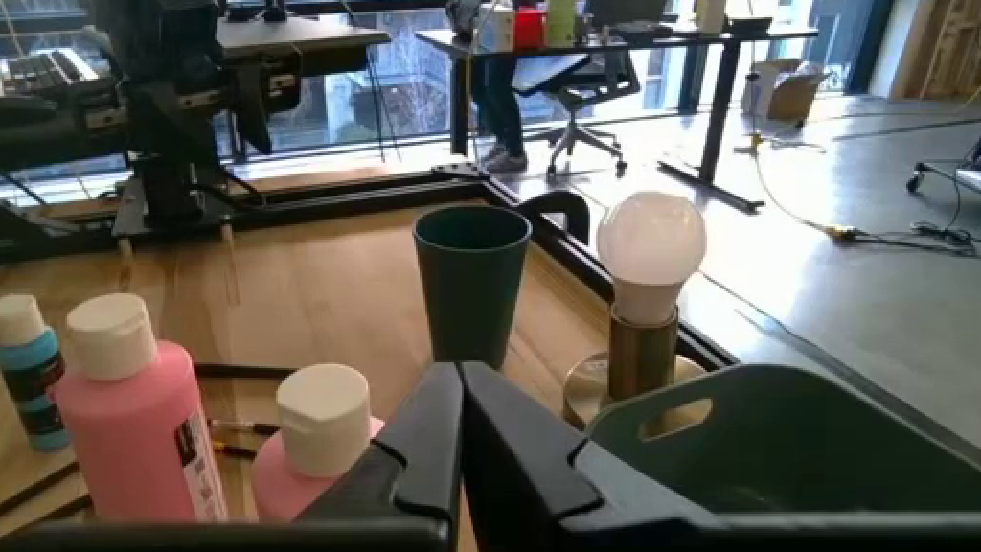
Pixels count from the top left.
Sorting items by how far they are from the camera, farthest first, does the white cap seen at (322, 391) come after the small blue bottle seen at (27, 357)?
yes

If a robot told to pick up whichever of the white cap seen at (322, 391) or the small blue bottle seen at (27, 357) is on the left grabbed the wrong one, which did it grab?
the white cap

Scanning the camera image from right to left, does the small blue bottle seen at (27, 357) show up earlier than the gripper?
no

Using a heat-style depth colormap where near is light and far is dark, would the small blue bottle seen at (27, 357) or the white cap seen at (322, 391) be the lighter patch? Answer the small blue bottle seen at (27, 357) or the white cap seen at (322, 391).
the white cap

